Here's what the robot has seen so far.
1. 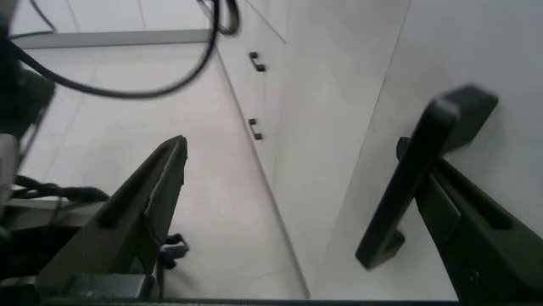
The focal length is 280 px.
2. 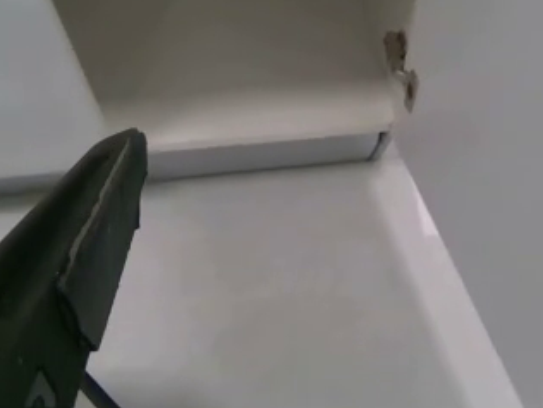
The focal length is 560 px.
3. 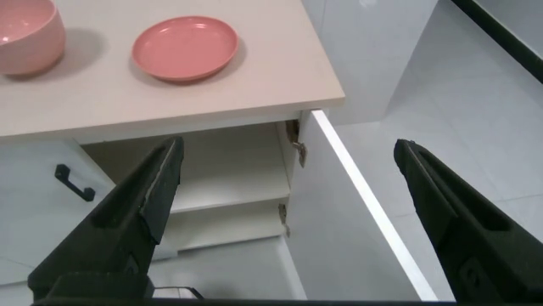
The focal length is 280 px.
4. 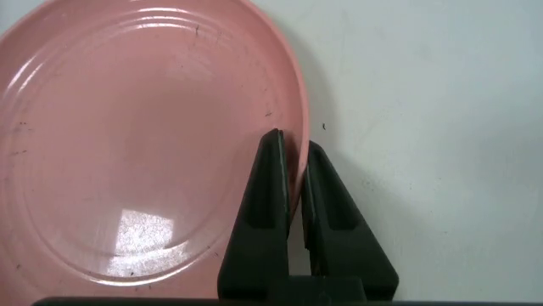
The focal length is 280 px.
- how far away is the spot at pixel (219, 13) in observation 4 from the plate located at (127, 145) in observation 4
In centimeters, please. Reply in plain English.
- That's roughly 8.4 centimetres.
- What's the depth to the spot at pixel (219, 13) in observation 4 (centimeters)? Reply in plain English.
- It's 14.7 centimetres away.
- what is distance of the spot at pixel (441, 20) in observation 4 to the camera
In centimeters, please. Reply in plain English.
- I'd say 15.1 centimetres.
